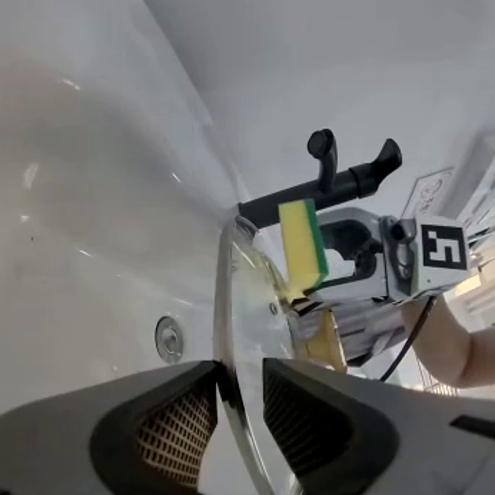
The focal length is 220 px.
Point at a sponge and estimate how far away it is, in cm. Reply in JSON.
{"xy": [305, 259], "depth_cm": 18.7}
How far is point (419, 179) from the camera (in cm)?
39.4
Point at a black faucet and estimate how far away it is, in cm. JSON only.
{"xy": [331, 188], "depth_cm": 24.4}
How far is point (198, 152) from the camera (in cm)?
19.1
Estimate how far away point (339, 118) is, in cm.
26.5
